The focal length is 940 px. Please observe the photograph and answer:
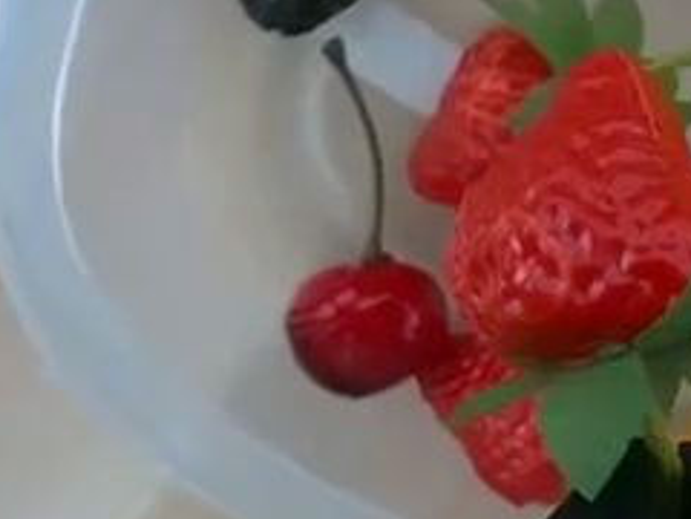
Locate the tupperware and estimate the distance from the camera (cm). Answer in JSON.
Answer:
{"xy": [82, 338], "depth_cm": 18.5}

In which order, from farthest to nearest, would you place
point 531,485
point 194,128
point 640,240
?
point 194,128
point 531,485
point 640,240

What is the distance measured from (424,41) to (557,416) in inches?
3.35

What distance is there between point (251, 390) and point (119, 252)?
0.034 metres

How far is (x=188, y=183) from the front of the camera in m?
0.176

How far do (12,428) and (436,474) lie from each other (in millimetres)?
80

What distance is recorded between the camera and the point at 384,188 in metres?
0.171

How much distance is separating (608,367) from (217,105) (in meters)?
0.093

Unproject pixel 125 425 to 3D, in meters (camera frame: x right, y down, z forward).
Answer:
(-0.040, 0.032, 0.190)

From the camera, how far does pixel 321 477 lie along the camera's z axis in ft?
0.628

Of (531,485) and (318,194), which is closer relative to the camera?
(531,485)

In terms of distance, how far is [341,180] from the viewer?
0.573ft

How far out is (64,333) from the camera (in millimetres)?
185

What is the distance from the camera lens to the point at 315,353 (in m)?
0.163

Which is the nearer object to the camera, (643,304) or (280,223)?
(643,304)

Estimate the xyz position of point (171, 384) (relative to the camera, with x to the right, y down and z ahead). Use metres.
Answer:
(-0.031, 0.024, 0.186)

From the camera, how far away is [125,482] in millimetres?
194

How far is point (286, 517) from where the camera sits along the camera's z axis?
7.66 inches
